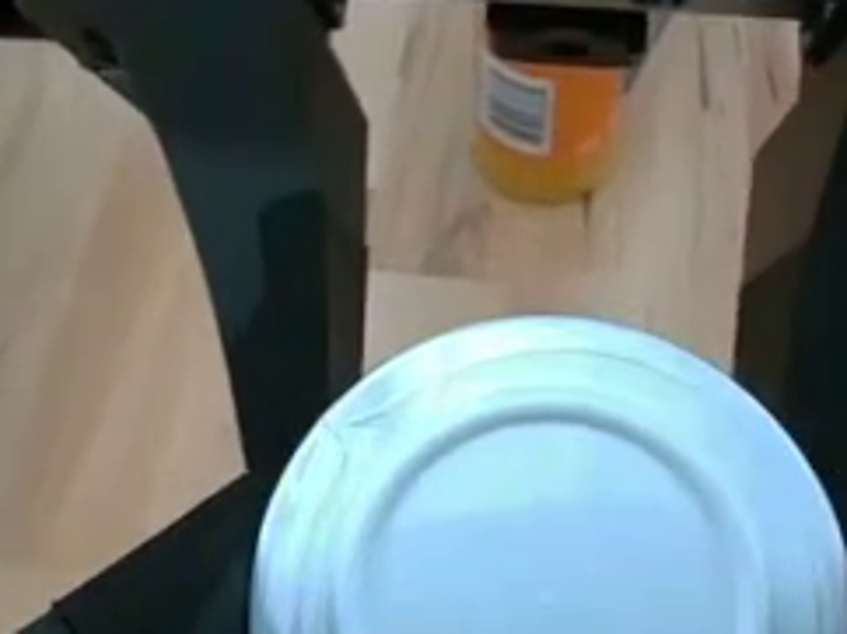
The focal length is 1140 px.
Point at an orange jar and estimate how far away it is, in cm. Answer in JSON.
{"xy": [565, 134], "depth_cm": 33.8}
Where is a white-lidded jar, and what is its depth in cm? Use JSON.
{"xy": [554, 600], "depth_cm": 8.2}
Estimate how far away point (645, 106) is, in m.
0.389
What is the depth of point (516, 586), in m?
0.082
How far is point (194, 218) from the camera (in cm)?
11.9
